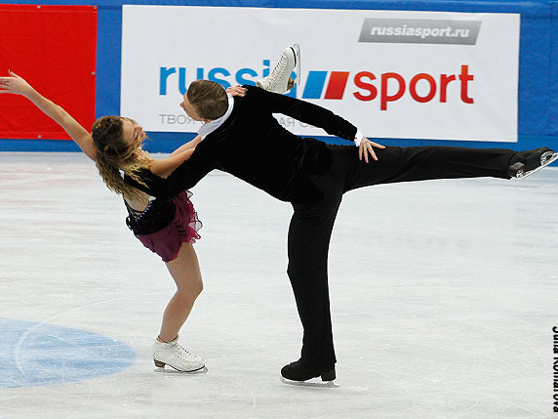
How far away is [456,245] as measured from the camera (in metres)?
15.9

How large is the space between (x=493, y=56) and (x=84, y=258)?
16997 millimetres

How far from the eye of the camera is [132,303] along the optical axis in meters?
11.5

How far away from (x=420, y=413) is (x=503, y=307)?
3950mm

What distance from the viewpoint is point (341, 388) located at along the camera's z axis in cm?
841

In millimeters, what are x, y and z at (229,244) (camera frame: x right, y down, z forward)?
(-409, 292, 15624)

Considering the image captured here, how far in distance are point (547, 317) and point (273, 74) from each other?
3038 millimetres

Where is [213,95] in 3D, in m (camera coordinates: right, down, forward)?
(-0.27, -0.47, 7.73)

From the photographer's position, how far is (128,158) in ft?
26.4

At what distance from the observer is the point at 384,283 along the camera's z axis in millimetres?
12853

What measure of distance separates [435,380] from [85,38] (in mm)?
23390

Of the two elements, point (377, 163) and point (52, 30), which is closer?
point (377, 163)

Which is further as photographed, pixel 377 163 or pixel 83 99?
pixel 83 99

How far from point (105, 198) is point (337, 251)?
20.0 feet

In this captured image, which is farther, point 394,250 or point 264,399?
point 394,250

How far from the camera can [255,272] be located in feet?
44.3

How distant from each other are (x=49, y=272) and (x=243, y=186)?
11211 millimetres

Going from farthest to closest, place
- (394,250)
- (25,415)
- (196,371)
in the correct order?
(394,250), (196,371), (25,415)

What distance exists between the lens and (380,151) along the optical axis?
814 cm

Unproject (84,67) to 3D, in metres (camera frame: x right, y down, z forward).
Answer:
(-3.26, -2.37, 31.49)

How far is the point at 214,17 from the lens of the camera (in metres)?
30.7

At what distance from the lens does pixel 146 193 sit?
26.5ft

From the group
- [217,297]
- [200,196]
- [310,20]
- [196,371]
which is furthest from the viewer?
[310,20]
